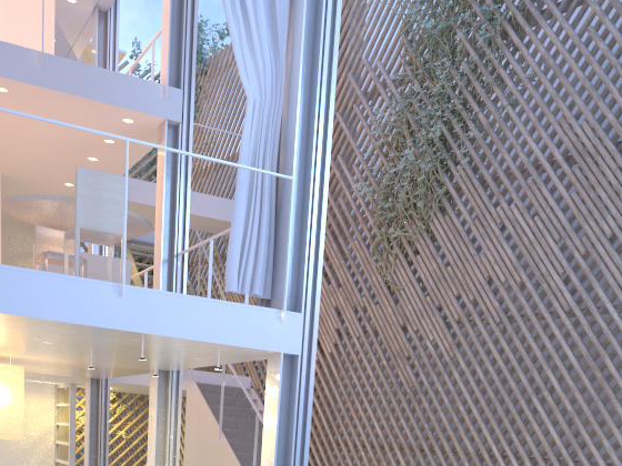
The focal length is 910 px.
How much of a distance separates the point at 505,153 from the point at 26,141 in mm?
2974

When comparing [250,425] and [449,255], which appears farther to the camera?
[250,425]

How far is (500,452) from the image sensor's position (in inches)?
211

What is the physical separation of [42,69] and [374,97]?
7.84 ft

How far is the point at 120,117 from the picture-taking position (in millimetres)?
5967

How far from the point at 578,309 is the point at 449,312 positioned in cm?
106

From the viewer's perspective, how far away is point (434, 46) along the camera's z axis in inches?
264

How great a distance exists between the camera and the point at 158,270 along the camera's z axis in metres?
5.79

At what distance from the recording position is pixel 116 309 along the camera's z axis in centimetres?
372

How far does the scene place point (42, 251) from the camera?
4720 mm

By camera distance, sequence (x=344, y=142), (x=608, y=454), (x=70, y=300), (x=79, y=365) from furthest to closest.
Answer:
(x=344, y=142), (x=79, y=365), (x=608, y=454), (x=70, y=300)

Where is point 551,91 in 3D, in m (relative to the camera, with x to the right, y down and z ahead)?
(1.27, -0.68, 5.60)

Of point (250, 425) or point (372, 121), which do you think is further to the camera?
point (250, 425)

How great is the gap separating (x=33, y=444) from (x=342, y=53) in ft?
14.1

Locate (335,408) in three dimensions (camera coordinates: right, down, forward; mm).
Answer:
(171, 1171, 6836)

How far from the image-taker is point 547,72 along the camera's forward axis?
5773 millimetres

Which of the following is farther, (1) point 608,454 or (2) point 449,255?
(2) point 449,255

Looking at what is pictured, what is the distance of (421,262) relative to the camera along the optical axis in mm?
6283

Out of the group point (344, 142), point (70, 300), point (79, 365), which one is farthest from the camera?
point (344, 142)

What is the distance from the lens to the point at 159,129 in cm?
602

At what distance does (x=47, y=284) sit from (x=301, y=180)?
1149 mm

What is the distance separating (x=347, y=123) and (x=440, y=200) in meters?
1.34

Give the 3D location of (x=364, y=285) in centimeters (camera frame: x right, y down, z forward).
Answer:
(37, 34, 680)
